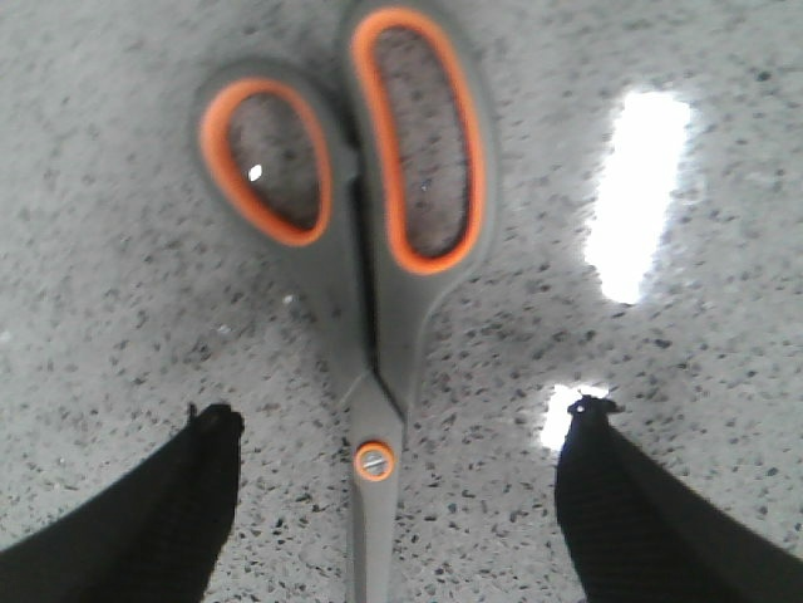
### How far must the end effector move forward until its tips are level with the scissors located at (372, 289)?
2.1 inches.

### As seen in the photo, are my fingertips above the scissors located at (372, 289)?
Nope.

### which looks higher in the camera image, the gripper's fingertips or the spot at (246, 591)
The gripper's fingertips.

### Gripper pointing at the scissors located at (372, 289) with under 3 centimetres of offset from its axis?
Yep.

